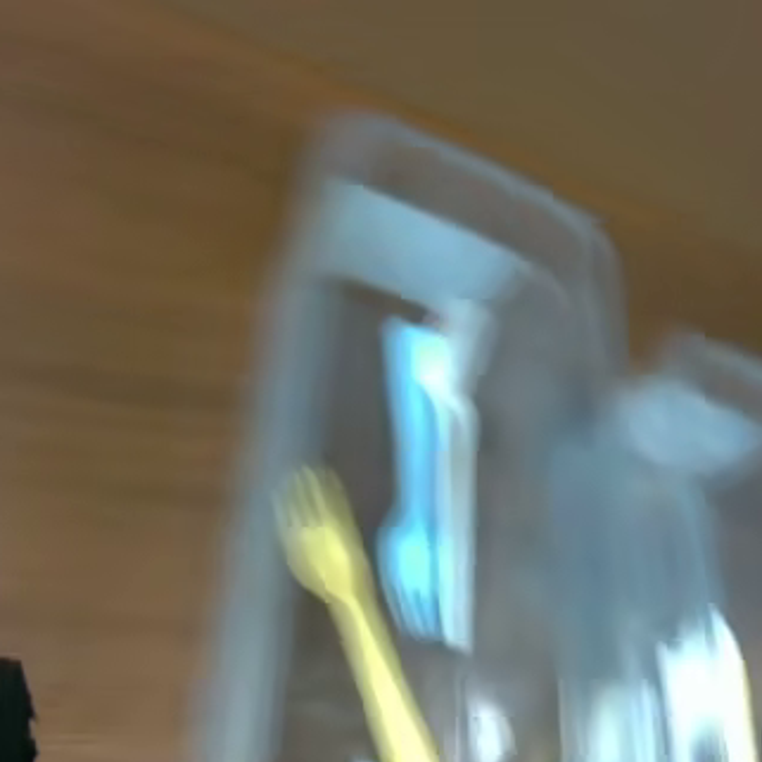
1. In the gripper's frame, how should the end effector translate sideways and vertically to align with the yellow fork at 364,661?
left by 1.5 cm, down by 15.1 cm
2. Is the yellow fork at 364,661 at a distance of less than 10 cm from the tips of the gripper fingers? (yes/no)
no
